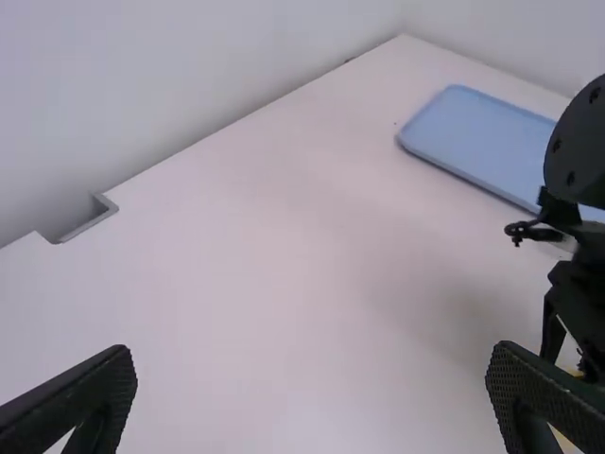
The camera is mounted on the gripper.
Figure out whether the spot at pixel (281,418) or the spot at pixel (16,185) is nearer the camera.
spot at pixel (281,418)
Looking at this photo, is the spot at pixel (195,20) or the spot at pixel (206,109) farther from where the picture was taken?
spot at pixel (206,109)
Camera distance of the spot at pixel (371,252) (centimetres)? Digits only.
37.6
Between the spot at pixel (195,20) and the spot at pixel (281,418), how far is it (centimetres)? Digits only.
38.5
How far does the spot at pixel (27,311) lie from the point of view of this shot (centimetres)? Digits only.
28.0
